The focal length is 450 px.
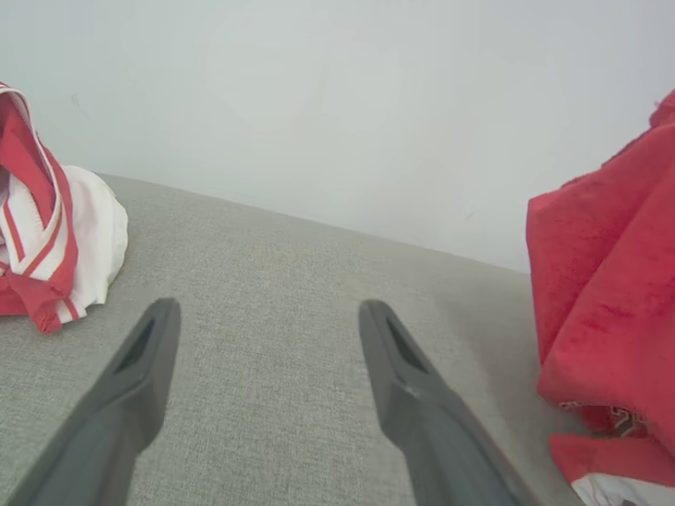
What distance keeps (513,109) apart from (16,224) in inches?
23.95

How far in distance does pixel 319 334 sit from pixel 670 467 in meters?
0.187

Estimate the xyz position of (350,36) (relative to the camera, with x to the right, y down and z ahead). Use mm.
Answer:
(13, -270, 596)

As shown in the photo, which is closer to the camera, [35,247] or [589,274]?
[35,247]

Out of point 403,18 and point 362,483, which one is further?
point 403,18

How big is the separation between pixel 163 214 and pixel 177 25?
1.023ft

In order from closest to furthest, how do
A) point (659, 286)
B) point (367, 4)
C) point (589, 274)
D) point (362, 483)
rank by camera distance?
1. point (362, 483)
2. point (659, 286)
3. point (589, 274)
4. point (367, 4)

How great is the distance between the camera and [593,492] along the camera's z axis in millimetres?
244

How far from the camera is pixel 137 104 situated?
0.604 m

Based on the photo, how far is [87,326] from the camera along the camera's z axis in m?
0.244

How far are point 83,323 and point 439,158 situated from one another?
538 mm

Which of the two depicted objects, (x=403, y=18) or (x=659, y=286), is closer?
(x=659, y=286)

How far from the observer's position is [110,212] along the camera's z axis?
0.289 meters

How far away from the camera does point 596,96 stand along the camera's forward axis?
2.126 feet

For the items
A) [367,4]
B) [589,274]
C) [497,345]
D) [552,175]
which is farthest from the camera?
[552,175]

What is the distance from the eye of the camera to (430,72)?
62.1cm

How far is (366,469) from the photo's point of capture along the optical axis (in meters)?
0.219

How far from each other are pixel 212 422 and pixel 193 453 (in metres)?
0.020

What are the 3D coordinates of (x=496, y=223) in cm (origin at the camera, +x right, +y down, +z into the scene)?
(22.8, -4.1, 71.2)

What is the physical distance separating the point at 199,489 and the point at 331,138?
0.532 m

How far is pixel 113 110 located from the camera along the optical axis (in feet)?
1.982

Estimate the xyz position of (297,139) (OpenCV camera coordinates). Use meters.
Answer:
(-0.057, -0.158, 0.641)

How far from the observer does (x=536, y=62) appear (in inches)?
24.63
